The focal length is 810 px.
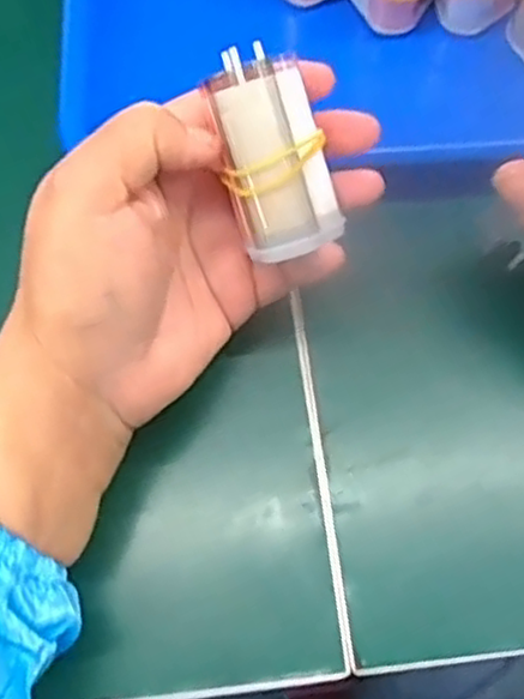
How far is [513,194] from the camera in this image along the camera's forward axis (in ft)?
0.926

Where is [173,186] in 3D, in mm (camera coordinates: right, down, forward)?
(-32, -58, 290)

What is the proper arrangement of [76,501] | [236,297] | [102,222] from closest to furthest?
[102,222] < [76,501] < [236,297]

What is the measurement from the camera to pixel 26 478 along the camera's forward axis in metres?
0.265

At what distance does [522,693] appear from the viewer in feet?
1.375

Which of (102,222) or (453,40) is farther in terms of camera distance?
(453,40)

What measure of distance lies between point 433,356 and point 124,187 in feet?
0.583

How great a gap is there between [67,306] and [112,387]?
3.7 cm

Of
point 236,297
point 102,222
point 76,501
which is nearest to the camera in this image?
point 102,222

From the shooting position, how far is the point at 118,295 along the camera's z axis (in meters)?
0.261

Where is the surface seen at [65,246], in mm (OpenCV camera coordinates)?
(-62, -32, 253)

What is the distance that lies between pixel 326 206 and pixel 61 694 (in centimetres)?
22.0

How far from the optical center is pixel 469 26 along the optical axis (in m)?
0.381

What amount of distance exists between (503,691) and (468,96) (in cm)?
30.7

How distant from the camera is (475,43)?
15.30 inches

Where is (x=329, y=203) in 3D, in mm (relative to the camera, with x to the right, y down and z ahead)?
(23, -51, 284)

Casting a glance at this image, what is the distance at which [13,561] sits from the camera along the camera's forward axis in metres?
0.262

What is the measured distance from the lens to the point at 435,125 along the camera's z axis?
1.382 ft

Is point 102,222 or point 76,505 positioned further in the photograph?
point 76,505

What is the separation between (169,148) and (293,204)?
4.6 centimetres

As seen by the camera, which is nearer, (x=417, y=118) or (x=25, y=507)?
(x=25, y=507)

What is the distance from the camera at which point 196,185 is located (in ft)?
0.973

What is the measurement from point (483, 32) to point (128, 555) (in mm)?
289
